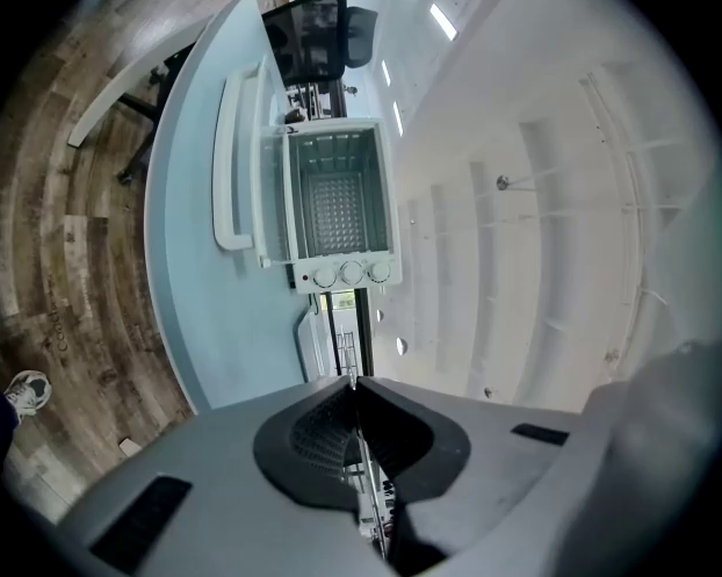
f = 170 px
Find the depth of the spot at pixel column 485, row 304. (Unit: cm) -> 314.4 centimeters
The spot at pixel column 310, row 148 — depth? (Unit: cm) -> 39.8 centimeters
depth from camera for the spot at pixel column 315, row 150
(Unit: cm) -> 41.2 centimeters
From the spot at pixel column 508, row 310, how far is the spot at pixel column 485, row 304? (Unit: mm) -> 551 millimeters
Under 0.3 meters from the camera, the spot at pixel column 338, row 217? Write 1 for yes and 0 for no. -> 0
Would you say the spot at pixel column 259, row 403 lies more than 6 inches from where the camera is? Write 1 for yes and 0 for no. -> 0
